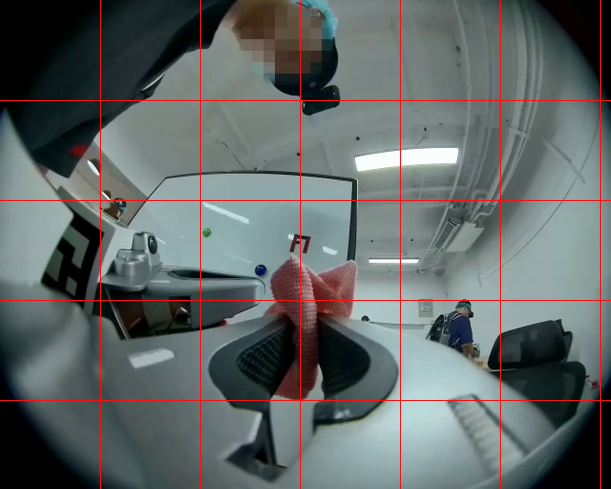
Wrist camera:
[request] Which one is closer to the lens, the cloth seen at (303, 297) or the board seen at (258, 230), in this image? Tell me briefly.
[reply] The cloth is closest.
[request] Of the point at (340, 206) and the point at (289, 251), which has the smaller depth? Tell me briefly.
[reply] The point at (289, 251) is closer.
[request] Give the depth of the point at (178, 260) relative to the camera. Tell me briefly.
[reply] Depth: 37.6 cm.
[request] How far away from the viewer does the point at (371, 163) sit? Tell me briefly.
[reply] It's 142.3 cm away.
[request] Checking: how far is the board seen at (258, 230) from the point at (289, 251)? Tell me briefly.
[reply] Just about 12.4 cm.
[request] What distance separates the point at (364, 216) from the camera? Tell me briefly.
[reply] Around 300.2 cm.
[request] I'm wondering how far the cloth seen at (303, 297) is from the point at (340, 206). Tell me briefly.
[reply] Looks like 40.5 cm.
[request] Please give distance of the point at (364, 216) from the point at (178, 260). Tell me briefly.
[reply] That's roughly 316.7 cm.
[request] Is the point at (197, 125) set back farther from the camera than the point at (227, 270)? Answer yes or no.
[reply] Yes.
